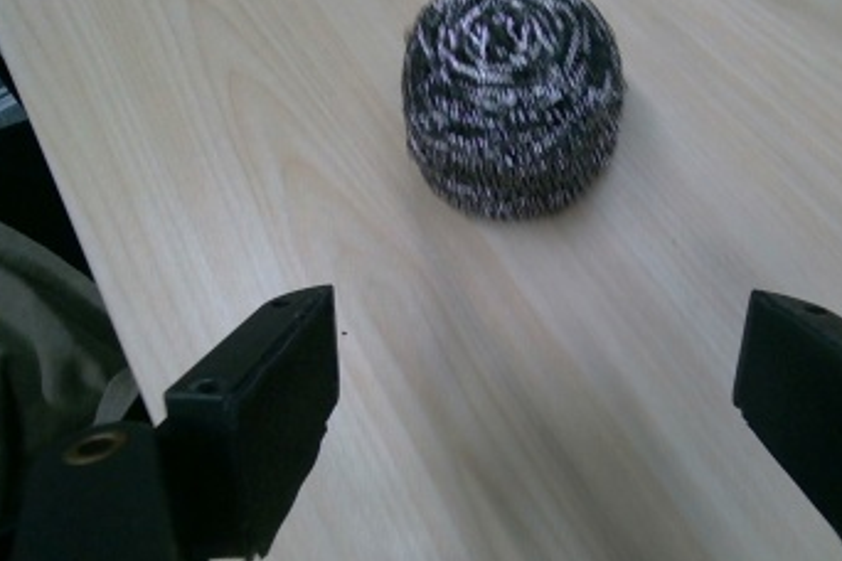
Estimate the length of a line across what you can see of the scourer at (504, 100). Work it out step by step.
Real size ≈ 5.4 cm
Opposite edges: (402, 100), (621, 100)
Size in pixels = 621 - 402 = 219 px
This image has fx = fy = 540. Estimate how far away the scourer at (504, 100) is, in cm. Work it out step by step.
Distance from the camera = focal length × real size / size in pixels = 540 × 5.4 / 219 = 13.3 cm
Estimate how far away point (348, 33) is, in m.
0.182
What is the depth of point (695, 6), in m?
0.171
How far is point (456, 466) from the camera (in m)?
0.138
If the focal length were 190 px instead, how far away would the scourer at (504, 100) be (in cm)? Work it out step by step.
Distance from the camera = focal length × real size / size in pixels = 190 × 5.4 / 219 = 4.7 cm
